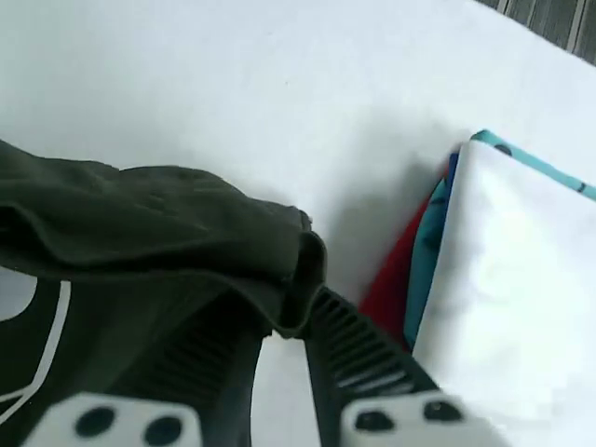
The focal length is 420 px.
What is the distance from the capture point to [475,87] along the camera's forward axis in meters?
0.264

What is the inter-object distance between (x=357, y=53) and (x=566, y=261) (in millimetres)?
161

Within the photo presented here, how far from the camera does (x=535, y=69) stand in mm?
275

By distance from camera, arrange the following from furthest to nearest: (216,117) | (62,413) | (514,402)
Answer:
(216,117) > (514,402) > (62,413)

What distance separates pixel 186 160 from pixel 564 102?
24.2 centimetres

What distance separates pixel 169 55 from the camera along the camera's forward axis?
0.231 m

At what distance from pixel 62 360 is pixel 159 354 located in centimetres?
13.4

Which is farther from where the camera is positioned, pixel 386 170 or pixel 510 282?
pixel 386 170

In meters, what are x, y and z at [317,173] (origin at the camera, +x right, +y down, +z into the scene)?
(0.005, -0.028, 0.236)

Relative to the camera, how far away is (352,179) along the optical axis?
9.43 inches

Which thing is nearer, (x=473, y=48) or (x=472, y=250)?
(x=472, y=250)

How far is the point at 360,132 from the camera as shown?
0.804 ft

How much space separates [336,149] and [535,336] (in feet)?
0.447

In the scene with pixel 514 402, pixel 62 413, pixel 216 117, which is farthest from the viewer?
pixel 216 117

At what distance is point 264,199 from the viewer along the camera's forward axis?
0.228 meters

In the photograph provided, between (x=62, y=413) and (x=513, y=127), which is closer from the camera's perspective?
(x=62, y=413)

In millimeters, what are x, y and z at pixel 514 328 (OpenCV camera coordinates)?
(79, 40, 161)

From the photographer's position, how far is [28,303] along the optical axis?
7.65 inches

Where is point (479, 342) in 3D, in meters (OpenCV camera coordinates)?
(0.062, 0.043, 0.153)

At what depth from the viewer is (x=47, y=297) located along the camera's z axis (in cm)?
19.7

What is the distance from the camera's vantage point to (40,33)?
0.220 meters

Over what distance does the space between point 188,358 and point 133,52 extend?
194 millimetres

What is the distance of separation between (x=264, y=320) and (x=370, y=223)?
0.132 metres
